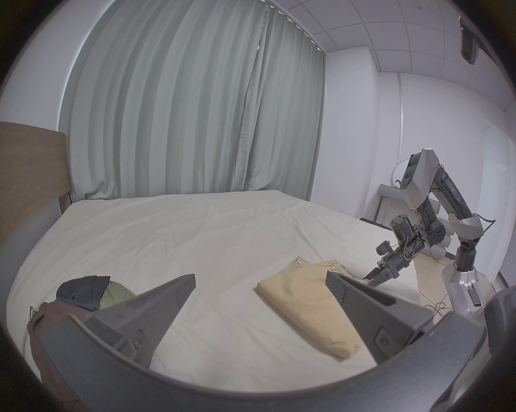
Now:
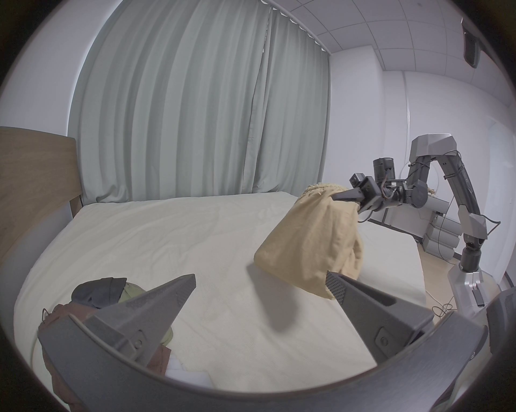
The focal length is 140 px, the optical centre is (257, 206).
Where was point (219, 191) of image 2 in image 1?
[210, 188]
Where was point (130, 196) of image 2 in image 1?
[119, 193]
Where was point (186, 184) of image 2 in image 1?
[176, 181]
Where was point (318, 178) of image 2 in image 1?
[311, 175]
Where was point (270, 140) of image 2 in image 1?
[263, 138]
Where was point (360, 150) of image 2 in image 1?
[353, 149]
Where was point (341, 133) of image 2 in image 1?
[334, 132]
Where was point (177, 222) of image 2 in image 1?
[165, 219]
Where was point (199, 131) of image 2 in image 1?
[190, 126]
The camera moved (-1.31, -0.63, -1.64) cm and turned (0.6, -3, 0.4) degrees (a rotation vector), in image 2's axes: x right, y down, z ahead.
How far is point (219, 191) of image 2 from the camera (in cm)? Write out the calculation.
Match in image 1: (210, 188)
Lens distortion: small
With the camera's turn undone = (210, 188) rotated by (-0.6, 3, -0.4) degrees = (218, 190)
Disparity in x = 218 - 219 = -1 px, too small to triangulate
Depth ~ 128.1 cm
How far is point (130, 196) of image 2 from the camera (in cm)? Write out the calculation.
Match in image 1: (119, 193)
Lens distortion: too large to triangulate
Depth ~ 80.9 cm
